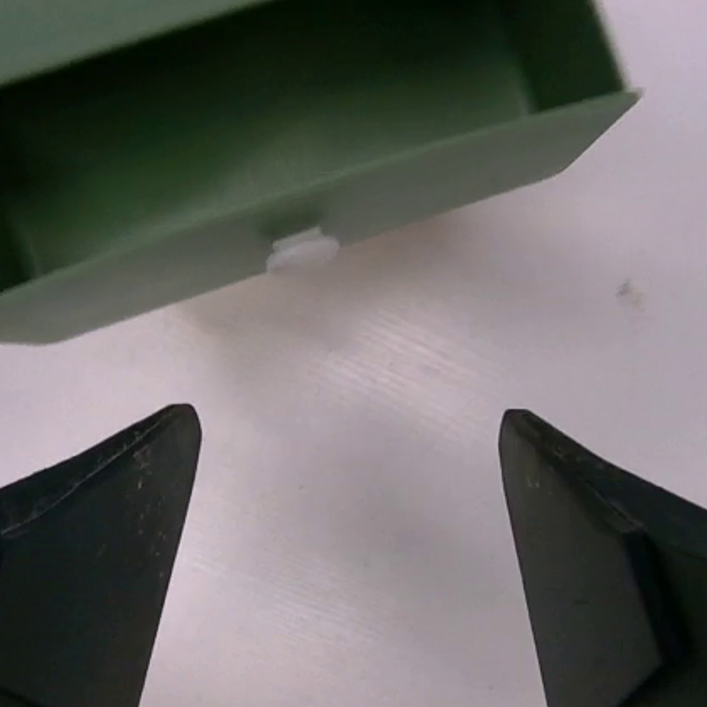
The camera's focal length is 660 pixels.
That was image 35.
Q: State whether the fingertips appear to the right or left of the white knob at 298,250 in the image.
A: Right
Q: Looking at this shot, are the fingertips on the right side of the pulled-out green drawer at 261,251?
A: Yes
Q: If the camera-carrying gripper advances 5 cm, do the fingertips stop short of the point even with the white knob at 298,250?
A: Yes
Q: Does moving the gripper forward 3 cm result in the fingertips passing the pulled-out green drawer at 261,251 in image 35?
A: No
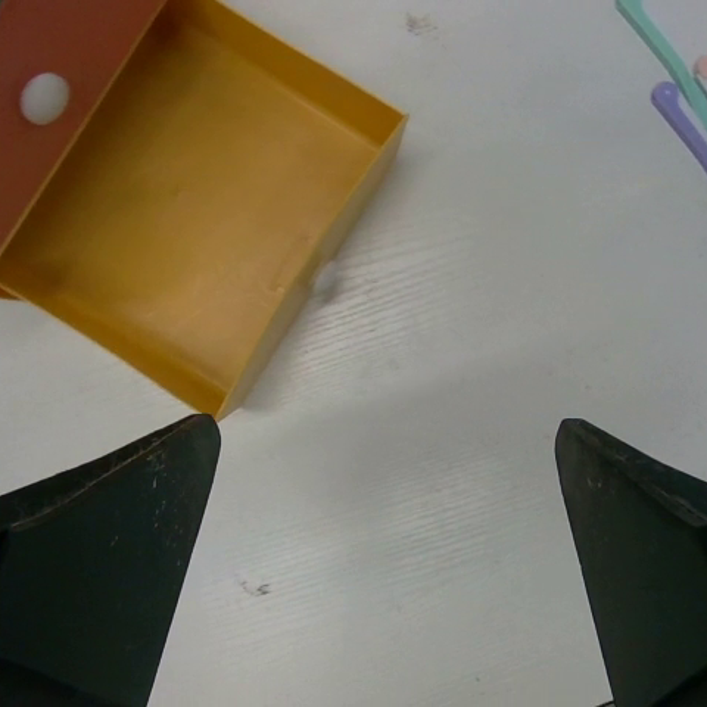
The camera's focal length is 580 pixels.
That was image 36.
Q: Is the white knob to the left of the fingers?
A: Yes
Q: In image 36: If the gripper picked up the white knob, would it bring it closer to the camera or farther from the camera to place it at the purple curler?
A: Farther
